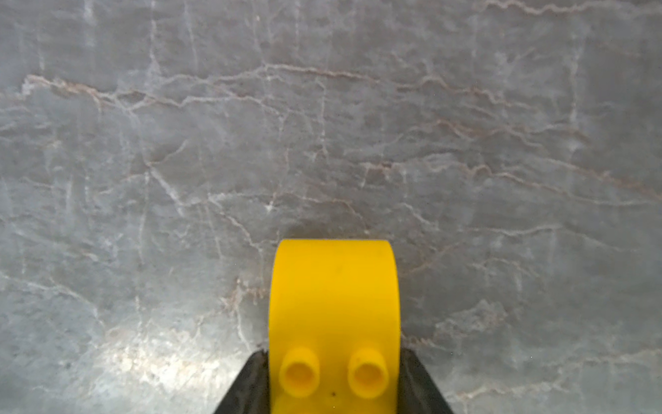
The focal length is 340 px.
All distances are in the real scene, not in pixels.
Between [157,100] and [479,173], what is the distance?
0.092m

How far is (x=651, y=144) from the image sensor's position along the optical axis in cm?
9.1

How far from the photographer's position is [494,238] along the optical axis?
97 mm

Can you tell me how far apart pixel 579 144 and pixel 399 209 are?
52 mm

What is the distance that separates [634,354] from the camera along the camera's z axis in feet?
0.340

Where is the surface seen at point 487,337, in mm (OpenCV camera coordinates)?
(47, 36, 103)

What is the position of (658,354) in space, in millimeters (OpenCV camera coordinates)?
(98, 41, 104)

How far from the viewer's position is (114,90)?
9.0 cm

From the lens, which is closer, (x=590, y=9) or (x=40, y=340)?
(x=590, y=9)

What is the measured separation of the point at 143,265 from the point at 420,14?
10.2 cm

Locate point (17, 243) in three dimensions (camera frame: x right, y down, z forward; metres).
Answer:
(-0.091, 0.010, 0.100)

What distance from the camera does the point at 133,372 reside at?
10.7cm

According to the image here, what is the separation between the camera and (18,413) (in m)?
0.110

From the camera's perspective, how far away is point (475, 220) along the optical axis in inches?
3.78

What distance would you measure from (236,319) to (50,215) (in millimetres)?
60

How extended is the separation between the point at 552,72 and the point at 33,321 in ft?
0.538

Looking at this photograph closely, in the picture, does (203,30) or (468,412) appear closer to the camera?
(203,30)

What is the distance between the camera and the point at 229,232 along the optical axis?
9.8 cm

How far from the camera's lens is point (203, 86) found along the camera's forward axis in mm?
90
